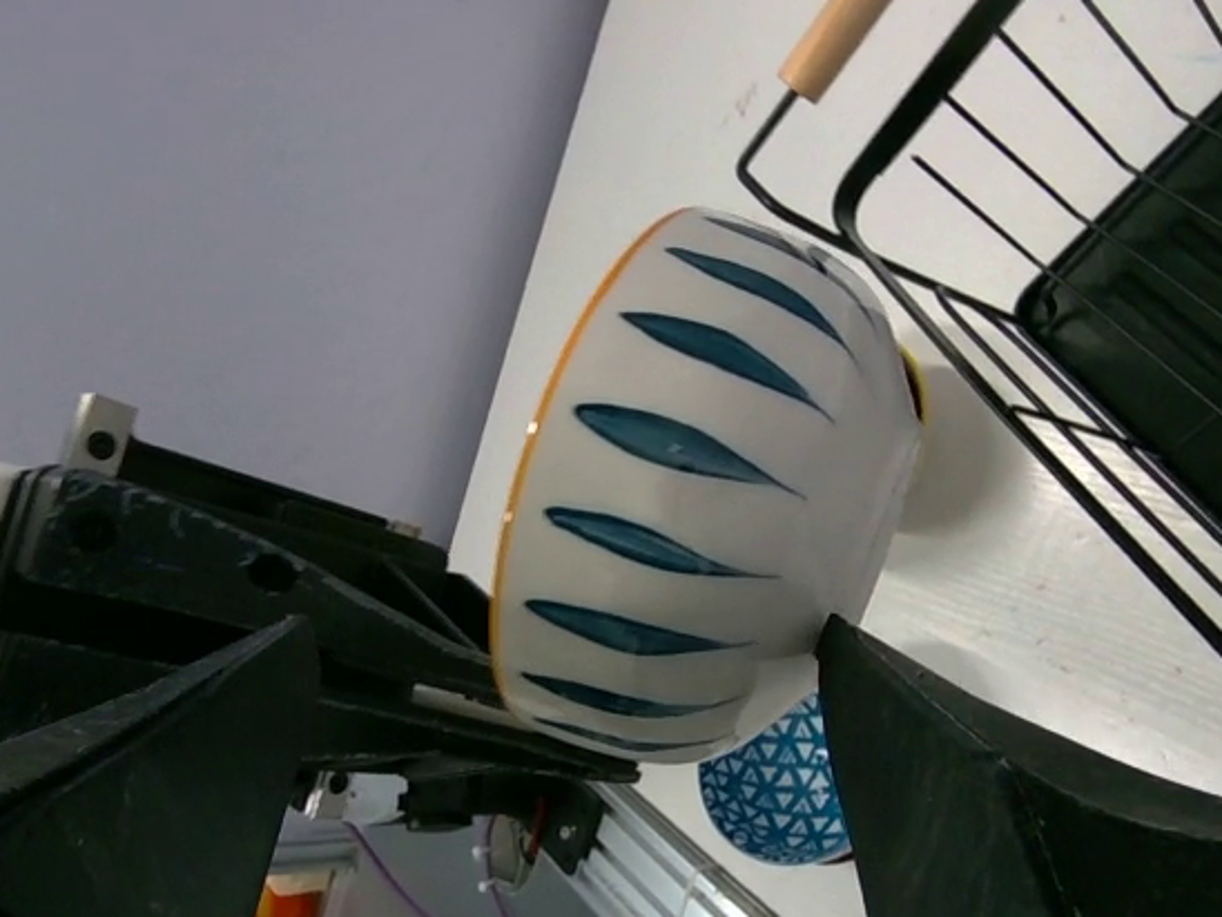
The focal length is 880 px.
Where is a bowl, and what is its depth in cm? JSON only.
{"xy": [714, 480], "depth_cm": 13.0}
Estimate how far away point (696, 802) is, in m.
0.62
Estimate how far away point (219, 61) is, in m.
0.73
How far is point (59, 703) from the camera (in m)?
0.16
